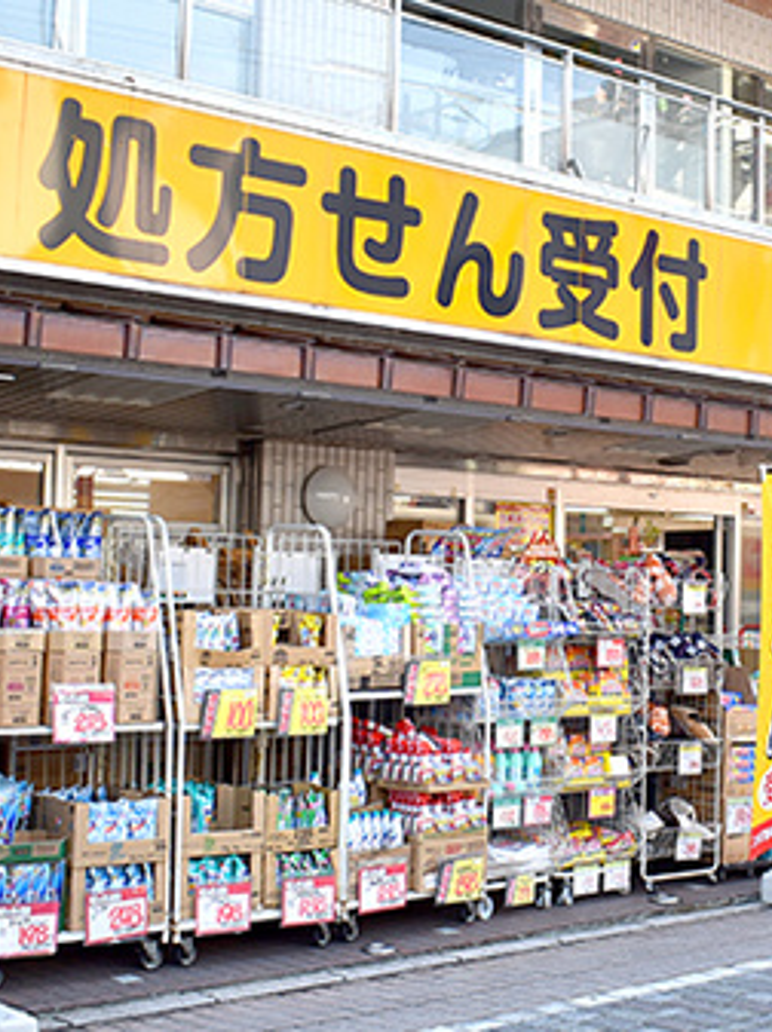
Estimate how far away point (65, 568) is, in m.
8.266
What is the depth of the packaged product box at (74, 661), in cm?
799.6
